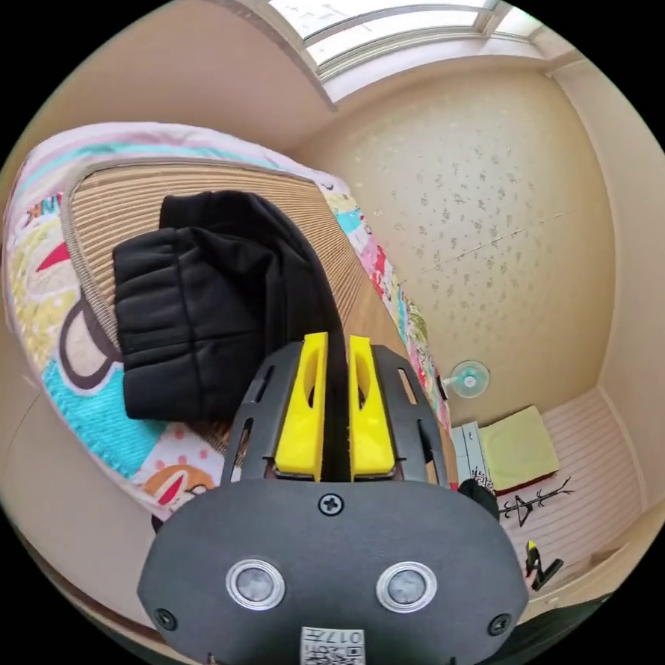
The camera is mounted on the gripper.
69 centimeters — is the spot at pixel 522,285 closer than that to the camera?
No.

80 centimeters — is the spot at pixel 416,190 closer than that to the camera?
No.

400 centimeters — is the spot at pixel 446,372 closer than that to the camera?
Yes.

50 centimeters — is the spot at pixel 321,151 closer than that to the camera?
No.

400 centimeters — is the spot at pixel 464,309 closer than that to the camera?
Yes.

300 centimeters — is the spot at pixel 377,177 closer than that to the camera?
Yes.

